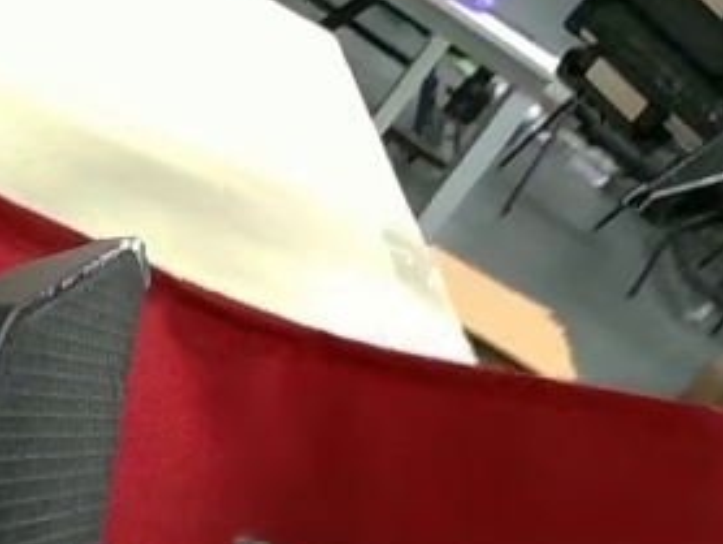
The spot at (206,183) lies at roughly 15.6 inches from the camera.
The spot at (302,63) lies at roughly 23.5 inches from the camera.
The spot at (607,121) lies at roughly 10.9 inches from the camera.
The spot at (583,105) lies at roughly 11.4 inches from the camera.
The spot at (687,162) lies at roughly 9.0 inches from the camera.
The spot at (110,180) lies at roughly 13.9 inches from the camera.
